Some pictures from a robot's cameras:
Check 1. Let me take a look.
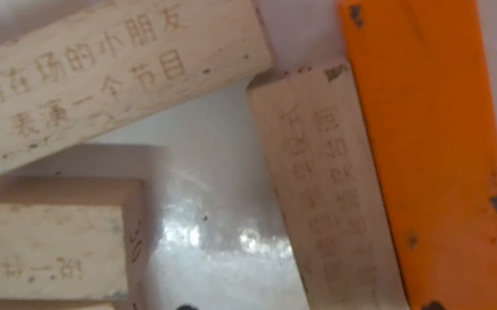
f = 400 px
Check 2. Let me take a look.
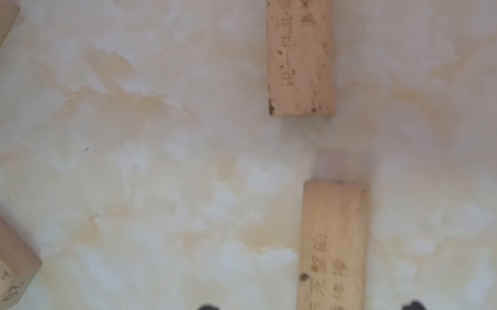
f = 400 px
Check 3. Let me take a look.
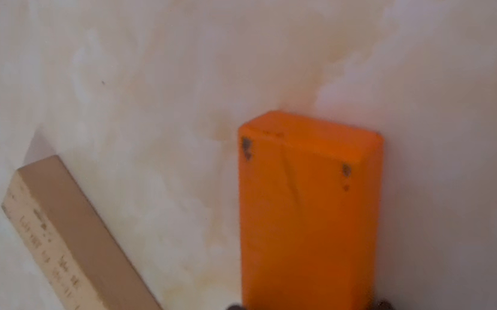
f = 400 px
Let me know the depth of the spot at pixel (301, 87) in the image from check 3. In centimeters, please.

9

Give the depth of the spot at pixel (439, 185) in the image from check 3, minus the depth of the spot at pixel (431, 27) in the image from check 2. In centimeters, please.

-7

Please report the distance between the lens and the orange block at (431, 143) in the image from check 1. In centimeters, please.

9

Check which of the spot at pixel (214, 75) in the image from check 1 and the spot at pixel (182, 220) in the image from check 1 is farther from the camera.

spot at pixel (182, 220) in the image from check 1

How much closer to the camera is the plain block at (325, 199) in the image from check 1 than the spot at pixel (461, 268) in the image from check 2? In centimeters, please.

5

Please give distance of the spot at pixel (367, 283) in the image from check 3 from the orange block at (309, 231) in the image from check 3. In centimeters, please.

2

